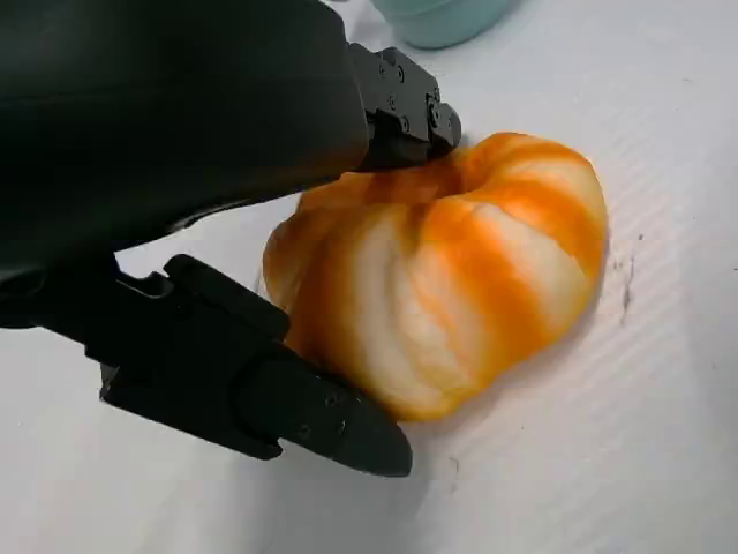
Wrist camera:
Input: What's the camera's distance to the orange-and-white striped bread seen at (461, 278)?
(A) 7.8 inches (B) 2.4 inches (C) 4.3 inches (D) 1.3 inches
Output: C
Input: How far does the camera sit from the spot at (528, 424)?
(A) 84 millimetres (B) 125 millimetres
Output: B
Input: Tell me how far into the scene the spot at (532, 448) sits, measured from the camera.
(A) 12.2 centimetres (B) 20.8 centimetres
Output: A
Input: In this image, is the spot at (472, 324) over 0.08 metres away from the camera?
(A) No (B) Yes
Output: B
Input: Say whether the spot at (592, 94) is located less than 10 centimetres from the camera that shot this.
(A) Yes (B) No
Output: B
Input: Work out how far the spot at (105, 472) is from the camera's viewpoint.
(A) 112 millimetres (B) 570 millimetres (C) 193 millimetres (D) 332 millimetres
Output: C
